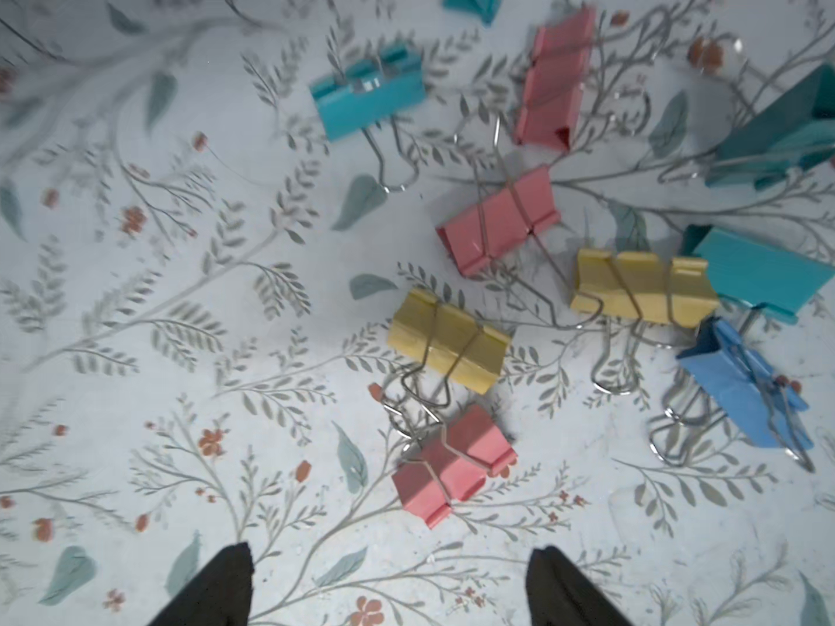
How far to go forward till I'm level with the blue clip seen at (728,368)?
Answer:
73 mm
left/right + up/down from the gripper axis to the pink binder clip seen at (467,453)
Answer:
right: 30 mm, down: 27 mm
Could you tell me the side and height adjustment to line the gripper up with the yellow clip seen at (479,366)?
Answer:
right: 35 mm, up: 5 mm
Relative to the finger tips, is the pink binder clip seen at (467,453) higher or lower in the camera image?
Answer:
higher
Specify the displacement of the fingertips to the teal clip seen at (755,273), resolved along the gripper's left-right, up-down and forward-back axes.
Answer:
right: 151 mm, up: 38 mm, forward: 99 mm
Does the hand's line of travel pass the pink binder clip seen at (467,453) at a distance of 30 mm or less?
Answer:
nope
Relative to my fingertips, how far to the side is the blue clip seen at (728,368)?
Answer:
right: 131 mm
